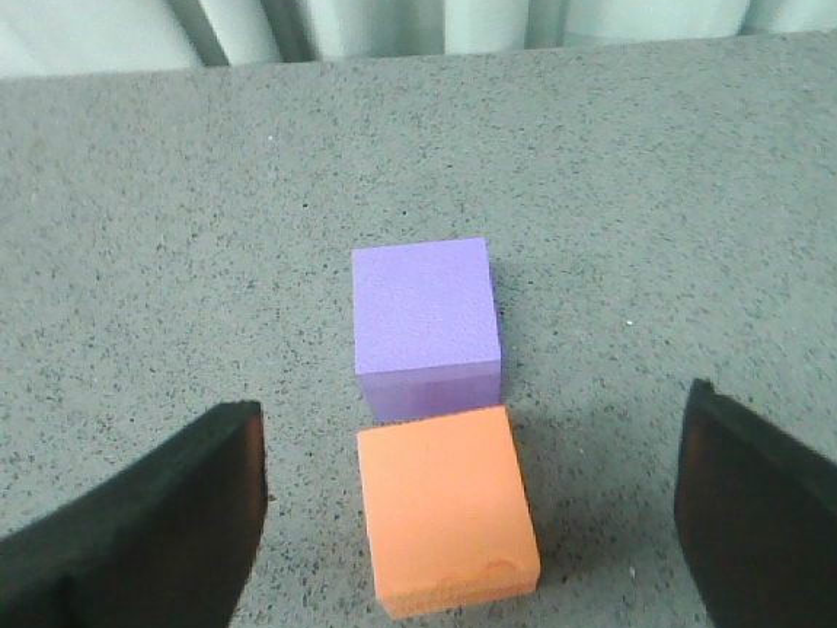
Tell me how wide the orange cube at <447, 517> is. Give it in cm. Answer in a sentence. The width of the orange cube at <447, 517> is 5.8 centimeters.
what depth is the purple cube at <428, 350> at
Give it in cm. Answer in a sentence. Measured from the camera, the purple cube at <428, 350> is 29.2 centimeters away.
